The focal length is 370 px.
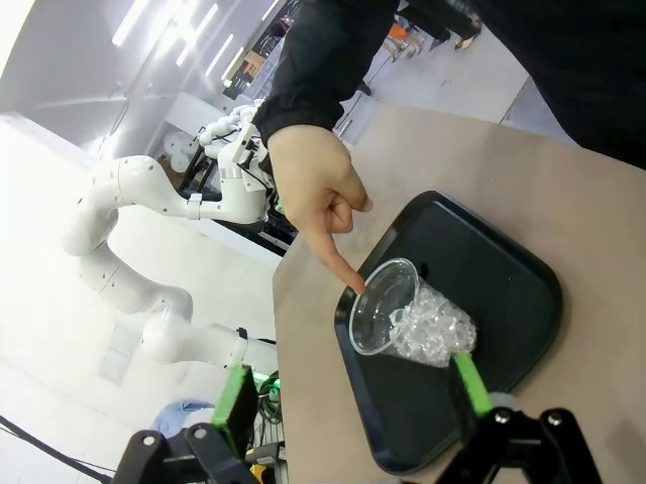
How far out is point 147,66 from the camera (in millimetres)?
3264

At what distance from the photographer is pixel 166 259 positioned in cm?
179.7

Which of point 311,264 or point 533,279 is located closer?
point 533,279

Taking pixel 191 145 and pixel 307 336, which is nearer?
pixel 307 336

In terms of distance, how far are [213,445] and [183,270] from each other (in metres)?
1.895

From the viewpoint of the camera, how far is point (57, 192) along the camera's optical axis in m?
1.533

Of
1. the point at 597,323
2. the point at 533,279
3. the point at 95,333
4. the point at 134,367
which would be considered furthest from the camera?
the point at 134,367

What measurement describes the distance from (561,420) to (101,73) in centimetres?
344.9

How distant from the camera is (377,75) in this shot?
4490 millimetres

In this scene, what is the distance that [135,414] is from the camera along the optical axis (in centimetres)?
229.0

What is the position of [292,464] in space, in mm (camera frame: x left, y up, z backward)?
(50, -337, -506)

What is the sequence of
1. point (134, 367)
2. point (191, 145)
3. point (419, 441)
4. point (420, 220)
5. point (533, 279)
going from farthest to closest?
point (191, 145) > point (134, 367) > point (420, 220) > point (419, 441) > point (533, 279)

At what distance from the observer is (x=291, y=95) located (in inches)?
11.65

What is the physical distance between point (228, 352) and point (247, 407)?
802 millimetres

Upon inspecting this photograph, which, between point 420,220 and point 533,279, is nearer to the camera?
point 533,279

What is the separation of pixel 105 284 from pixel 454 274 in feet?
2.419

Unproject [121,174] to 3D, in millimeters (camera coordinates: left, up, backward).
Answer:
(422, 164, -661)

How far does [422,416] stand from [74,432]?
9.502ft

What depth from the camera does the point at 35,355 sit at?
1.930m

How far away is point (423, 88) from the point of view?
9.798 feet

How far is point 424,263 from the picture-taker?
465 mm

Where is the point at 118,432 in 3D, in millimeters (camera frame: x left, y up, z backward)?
(1611, -1407, -2269)

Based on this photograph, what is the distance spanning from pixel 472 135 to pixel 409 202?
0.151 metres
